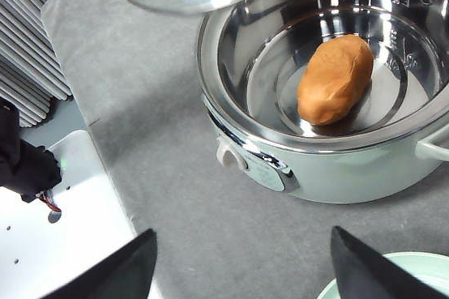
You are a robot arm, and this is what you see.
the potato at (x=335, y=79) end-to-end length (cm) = 9
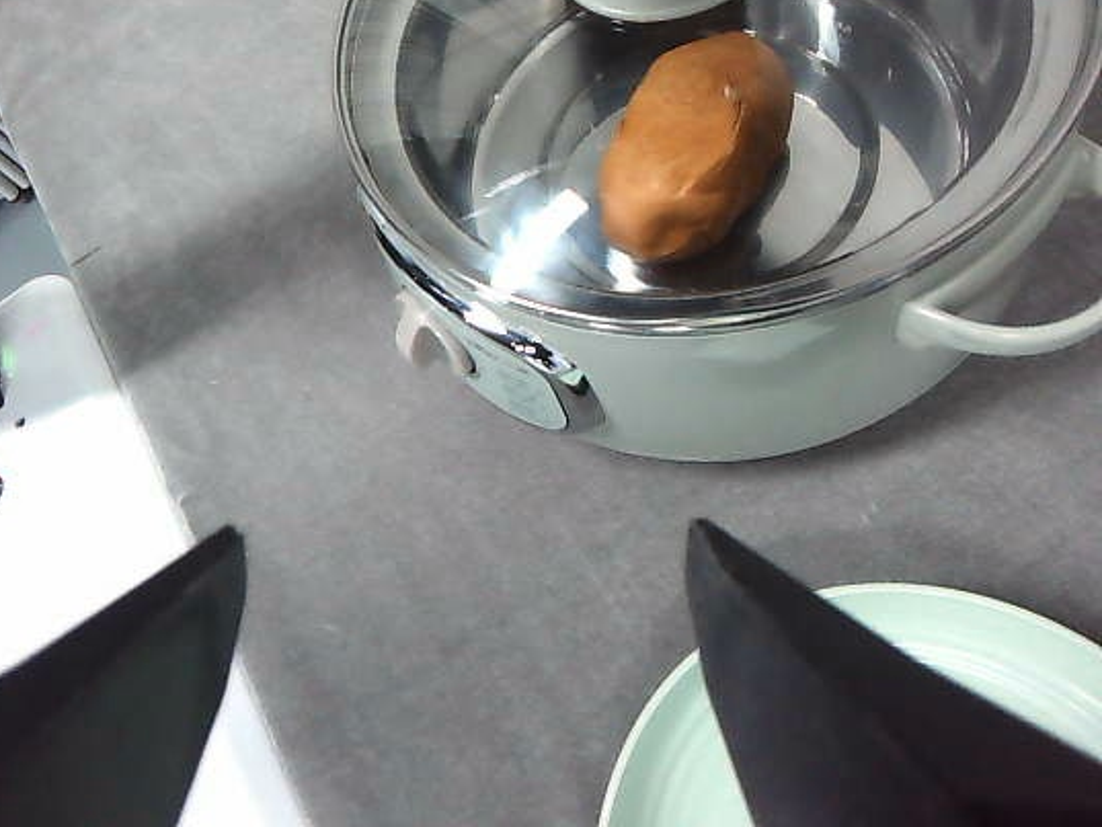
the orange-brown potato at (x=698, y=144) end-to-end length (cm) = 9
